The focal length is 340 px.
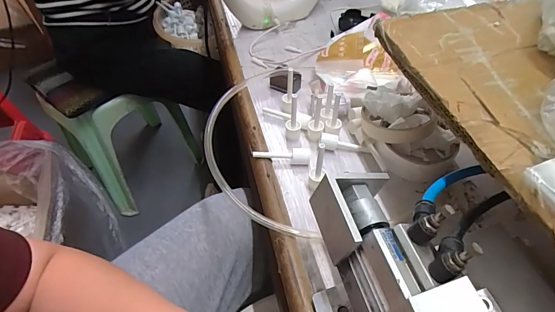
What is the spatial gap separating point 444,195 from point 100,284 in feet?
1.087

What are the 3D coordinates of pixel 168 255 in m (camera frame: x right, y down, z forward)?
(-0.125, 0.114, 0.391)

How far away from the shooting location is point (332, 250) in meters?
0.249

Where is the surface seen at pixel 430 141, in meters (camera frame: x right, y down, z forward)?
(0.177, -0.017, 0.390)

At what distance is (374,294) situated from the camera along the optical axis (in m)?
0.222

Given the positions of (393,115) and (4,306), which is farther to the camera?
(393,115)

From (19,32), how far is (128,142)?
680 millimetres

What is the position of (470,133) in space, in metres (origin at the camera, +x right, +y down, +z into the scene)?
(0.133, -0.015, 0.231)

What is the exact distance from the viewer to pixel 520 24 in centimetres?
32.5

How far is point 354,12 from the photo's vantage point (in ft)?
1.868

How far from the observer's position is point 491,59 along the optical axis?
0.949 ft

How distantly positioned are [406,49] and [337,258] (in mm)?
195

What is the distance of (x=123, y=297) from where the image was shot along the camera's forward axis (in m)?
0.246

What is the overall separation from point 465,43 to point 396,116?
0.104 metres

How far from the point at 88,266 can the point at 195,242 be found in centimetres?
13.8

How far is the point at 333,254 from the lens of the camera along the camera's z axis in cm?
24.7

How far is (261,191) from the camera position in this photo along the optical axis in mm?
361

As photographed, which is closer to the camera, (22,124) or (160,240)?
(160,240)

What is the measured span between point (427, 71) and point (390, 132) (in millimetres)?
93

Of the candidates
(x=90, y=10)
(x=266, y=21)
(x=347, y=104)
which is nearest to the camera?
(x=347, y=104)

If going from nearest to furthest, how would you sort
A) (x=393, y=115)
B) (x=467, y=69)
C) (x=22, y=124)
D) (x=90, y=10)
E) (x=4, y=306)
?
(x=4, y=306), (x=467, y=69), (x=393, y=115), (x=90, y=10), (x=22, y=124)

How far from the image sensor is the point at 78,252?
0.955 ft

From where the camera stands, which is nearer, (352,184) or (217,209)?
(352,184)
